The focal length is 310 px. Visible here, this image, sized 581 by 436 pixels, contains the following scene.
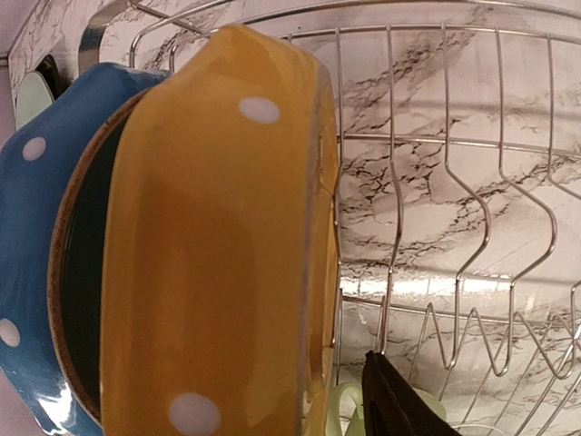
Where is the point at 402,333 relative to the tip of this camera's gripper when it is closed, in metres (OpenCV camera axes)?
(0.093, 0.043, 0.131)

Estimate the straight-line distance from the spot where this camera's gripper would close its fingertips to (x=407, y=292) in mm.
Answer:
148

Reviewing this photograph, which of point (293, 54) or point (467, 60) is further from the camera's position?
point (467, 60)

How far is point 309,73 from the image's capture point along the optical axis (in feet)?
0.235

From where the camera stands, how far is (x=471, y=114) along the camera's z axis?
6.19 inches

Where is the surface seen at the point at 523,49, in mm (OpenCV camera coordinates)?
(141, -97, 128)

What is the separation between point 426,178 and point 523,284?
10.6cm

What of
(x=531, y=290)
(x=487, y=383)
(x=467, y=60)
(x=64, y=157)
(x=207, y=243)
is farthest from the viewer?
(x=487, y=383)

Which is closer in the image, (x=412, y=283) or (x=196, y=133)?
(x=196, y=133)

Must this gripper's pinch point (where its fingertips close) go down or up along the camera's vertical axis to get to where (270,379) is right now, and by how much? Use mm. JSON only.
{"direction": "up", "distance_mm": 27}

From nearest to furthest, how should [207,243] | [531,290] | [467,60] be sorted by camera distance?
[207,243]
[467,60]
[531,290]

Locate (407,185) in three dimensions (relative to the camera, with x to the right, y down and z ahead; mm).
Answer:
(79, -19, 190)

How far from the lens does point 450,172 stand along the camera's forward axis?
17.3cm

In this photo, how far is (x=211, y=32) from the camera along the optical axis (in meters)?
0.214

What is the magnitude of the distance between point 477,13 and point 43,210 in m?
0.222

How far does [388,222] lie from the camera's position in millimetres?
204

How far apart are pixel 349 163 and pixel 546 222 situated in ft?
0.462

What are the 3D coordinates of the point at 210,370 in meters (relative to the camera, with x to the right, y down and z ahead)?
(-0.011, 0.022, 0.041)

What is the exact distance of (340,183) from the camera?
0.689ft

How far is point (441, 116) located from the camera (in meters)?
0.166

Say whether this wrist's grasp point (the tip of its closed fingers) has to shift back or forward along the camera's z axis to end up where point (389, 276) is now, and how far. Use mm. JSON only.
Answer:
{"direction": "forward", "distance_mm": 119}

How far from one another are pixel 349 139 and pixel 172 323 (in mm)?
180

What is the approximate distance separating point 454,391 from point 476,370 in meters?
0.033

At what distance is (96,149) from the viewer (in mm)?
74

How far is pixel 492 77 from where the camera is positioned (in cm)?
14.3

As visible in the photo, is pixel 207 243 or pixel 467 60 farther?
pixel 467 60

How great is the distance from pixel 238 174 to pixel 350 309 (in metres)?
0.218
